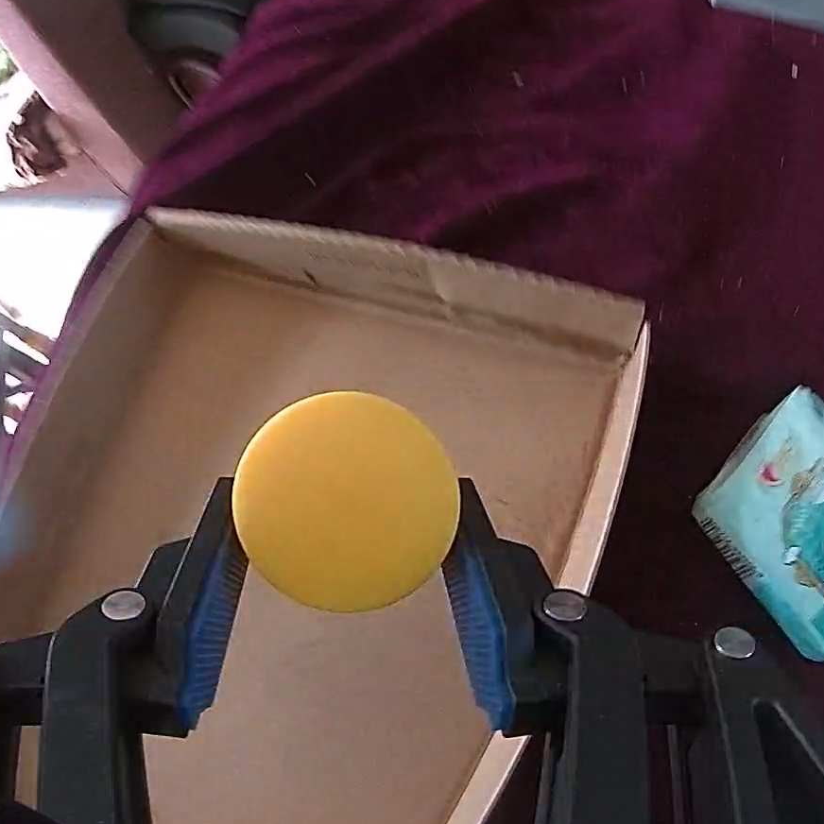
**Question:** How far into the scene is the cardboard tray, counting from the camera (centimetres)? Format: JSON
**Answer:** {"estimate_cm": 15.2}

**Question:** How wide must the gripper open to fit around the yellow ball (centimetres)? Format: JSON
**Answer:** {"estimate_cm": 3.8}

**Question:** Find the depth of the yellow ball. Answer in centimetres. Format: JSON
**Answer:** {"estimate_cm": 9.4}

